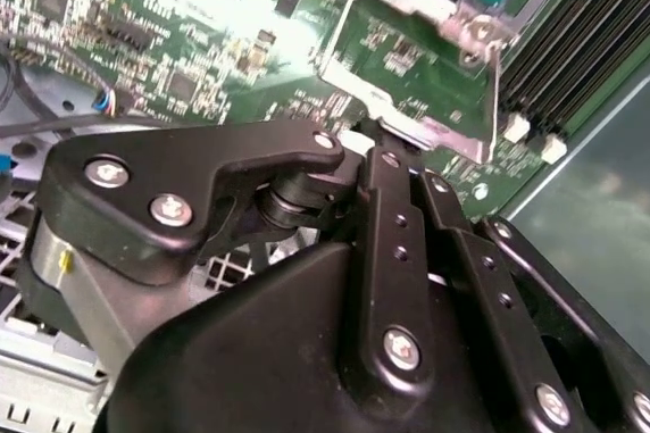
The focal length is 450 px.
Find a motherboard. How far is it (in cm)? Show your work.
Pixel: (211, 5)
Opposite edges: (15, 54), (647, 54)
Size in pixels = 647 - 15 = 632 px
Actual size ≈ 26.7 cm
Depth = focal length * actual size / size in pixels = 450 * 26.7 / 632 = 19.0 cm
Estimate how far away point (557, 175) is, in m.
0.208
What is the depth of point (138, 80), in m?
0.199
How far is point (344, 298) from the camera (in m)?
0.079
